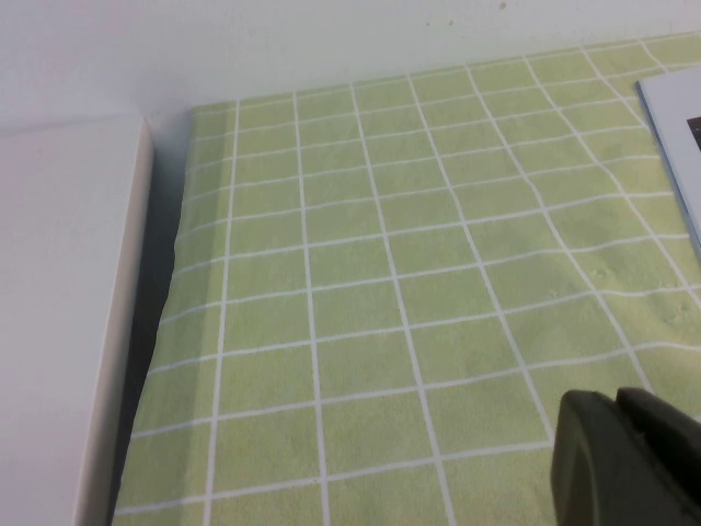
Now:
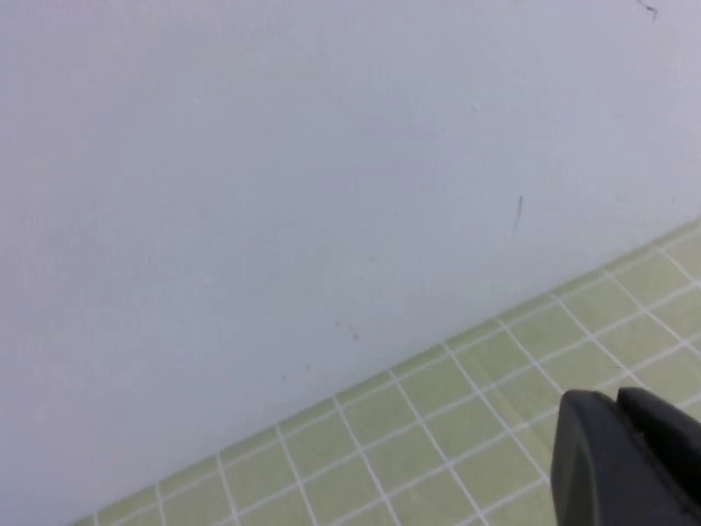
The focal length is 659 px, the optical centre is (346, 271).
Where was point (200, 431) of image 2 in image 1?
[348, 40]
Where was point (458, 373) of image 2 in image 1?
[598, 61]
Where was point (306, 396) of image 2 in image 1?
[447, 45]
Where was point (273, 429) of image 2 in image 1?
[407, 72]
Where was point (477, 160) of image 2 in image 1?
out of view
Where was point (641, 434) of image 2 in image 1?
on the gripper
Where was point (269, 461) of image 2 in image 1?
[399, 90]
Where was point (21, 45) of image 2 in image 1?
out of view
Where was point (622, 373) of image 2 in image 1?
out of view
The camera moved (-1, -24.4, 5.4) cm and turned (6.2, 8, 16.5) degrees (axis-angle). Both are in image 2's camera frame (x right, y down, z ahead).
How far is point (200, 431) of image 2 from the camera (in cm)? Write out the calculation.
In image 1: (348, 40)
Lens distortion: small
Without the rotation = (348, 40) rotated by (-6.2, -8, -16.5) degrees = (203, 135)
Disparity in y = 135 - 431 = -296 px
Pixels from centre = 135 - 271 = -136 px
Depth = (focal length · move down - pixels from centre · move ahead) / disparity = (659 · (-24.4) - (-136) · 5.4) / (-296) = (-16079.6 - (-734.4)) / (-296) = -15345.2 / (-296) = 51.8 cm
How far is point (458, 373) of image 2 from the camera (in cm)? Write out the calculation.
In image 1: (598, 61)
Lens distortion: small
Without the rotation = (598, 61) rotated by (-6.2, -8, -16.5) degrees = (438, 97)
Disparity in y = 97 - 373 = -276 px
Pixels from centre = 97 - 271 = -174 px
Depth = (focal length · move down - pixels from centre · move ahead) / disparity = (659 · (-24.4) - (-174) · 5.4) / (-276) = (-16079.6 - (-939.6)) / (-276) = -15140 / (-276) = 54.9 cm
